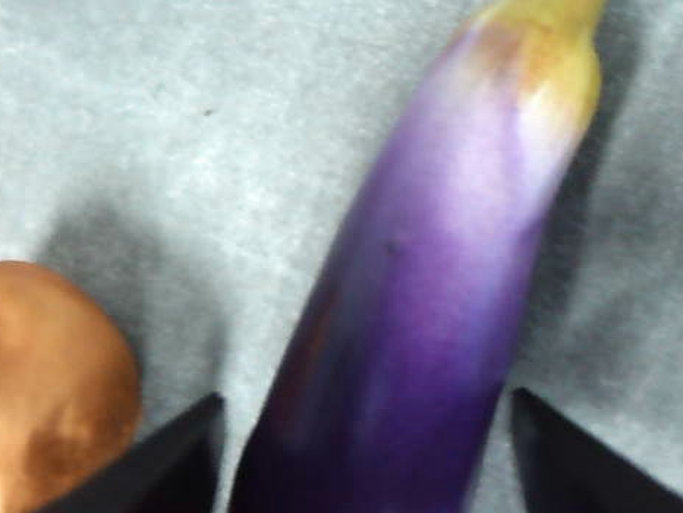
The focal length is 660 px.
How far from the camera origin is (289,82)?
0.438 ft

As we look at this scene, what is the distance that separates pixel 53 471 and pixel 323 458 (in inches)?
2.33

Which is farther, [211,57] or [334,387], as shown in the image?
[211,57]

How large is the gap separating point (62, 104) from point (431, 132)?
0.098 meters

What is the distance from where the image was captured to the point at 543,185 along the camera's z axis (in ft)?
0.300

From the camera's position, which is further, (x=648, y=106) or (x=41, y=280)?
(x=41, y=280)

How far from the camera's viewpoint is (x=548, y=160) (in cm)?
9.0

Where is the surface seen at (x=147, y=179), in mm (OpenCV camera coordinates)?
(-43, -17, 148)

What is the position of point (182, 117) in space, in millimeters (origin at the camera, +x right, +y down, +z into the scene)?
(-34, -30, 143)

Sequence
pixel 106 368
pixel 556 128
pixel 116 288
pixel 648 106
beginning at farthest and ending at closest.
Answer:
pixel 116 288 → pixel 106 368 → pixel 648 106 → pixel 556 128

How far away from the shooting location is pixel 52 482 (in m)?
0.124

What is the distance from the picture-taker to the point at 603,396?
0.124 metres

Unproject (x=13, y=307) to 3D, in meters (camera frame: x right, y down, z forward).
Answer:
(-0.062, 0.010, 0.129)

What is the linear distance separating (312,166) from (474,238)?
0.176ft

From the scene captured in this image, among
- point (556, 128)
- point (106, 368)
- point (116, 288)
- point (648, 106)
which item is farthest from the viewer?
point (116, 288)

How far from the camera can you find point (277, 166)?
138mm

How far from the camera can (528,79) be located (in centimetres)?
8.8

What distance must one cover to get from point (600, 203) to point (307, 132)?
0.058 meters

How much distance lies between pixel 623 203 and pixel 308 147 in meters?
0.061

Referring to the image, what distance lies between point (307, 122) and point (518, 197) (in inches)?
2.25

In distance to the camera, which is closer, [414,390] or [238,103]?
[414,390]

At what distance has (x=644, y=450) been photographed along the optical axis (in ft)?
0.406

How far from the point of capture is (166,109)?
0.144 meters
